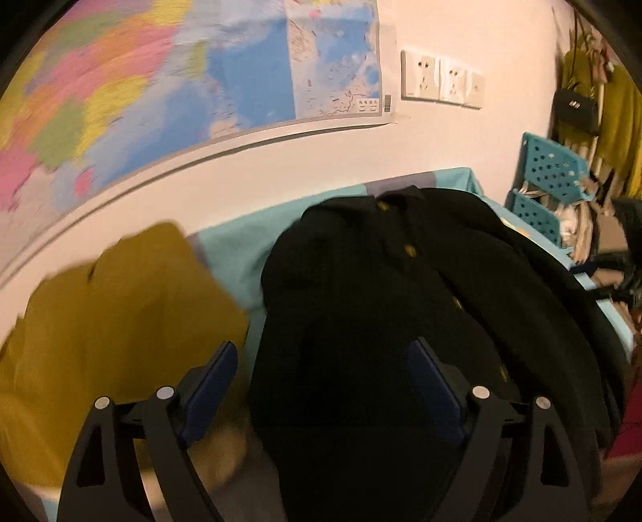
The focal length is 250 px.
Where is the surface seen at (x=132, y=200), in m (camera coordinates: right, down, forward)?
(-0.217, -0.083, 0.211)

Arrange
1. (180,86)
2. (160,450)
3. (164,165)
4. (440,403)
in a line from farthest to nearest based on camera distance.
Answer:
(164,165), (180,86), (440,403), (160,450)

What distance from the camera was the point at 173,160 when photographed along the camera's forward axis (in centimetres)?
21.6

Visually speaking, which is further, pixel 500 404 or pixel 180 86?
pixel 180 86

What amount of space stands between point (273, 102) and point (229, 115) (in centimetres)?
5.4

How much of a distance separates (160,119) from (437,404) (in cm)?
31.0

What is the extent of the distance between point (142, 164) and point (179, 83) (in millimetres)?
95

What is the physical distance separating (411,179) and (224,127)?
0.29 metres

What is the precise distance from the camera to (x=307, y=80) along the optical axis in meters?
0.23

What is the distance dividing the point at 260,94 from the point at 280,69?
39 millimetres

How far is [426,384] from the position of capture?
86mm

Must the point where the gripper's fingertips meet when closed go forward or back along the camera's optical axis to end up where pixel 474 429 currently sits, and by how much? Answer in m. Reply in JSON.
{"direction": "back", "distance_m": 0.080}

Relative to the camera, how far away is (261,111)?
0.768 ft

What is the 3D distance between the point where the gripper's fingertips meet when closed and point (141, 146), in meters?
0.26

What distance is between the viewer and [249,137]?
0.25m

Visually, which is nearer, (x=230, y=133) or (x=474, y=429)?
(x=474, y=429)

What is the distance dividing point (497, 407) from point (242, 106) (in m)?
0.32

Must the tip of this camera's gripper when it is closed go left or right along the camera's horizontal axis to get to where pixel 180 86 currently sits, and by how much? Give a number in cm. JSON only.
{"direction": "left", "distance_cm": 14.1}

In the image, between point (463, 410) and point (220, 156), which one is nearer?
point (463, 410)

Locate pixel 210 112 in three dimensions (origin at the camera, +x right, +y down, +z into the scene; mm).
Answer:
(-119, -173, 204)

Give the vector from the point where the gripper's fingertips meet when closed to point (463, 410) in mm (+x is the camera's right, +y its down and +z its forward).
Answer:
(46, 9, -70)

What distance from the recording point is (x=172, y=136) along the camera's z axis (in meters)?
0.20

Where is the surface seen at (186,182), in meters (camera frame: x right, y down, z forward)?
(-0.154, -0.105, 0.237)

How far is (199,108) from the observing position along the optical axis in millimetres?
193

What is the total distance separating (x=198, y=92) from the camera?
7.04 inches

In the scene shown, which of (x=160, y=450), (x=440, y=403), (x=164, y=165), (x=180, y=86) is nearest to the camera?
(x=160, y=450)

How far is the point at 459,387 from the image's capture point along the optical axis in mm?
71
